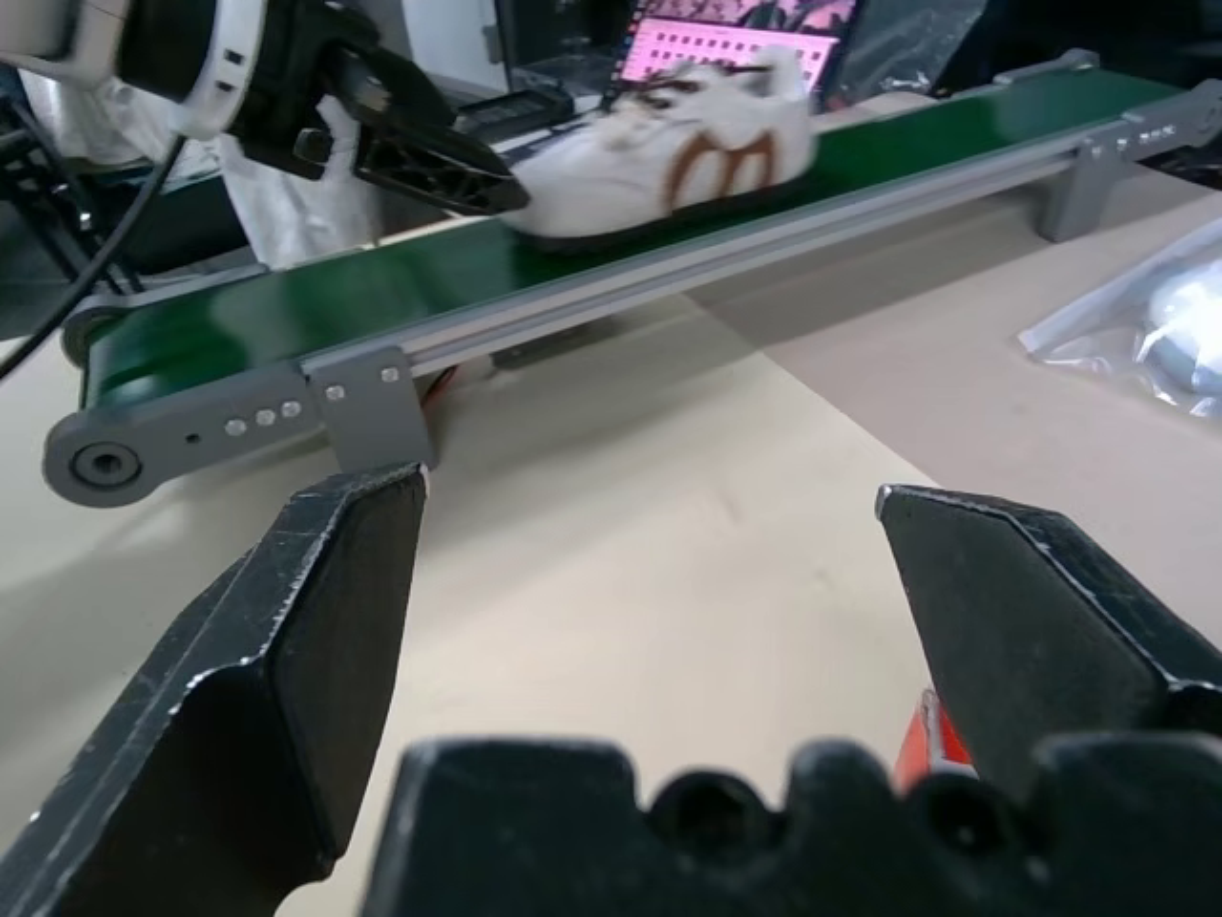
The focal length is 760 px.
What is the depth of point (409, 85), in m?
0.278
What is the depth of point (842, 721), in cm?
23.1
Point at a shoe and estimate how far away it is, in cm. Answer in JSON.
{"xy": [659, 155], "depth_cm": 33.4}
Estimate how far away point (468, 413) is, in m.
0.372
